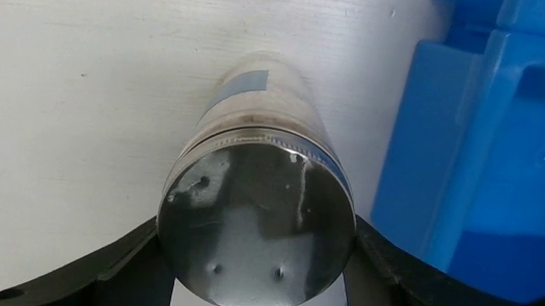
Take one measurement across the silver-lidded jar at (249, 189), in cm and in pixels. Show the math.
Physical size ≈ 5.5 cm
Opposite edges: (158, 229), (333, 154)
Apparent size = √((333 − 158)² + (229 − 154)²) = 190 px
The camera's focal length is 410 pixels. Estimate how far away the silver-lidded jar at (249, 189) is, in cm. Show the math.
Distance from the camera = focal length × physical size / apparent size = 410 × 5.5 / 190 = 11.9 cm
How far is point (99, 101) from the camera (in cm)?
25.8
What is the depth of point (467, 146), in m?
0.16
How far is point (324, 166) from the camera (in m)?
0.11
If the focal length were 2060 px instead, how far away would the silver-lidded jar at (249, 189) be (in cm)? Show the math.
Distance from the camera = focal length × physical size / apparent size = 2060 × 5.5 / 190 = 59.6 cm
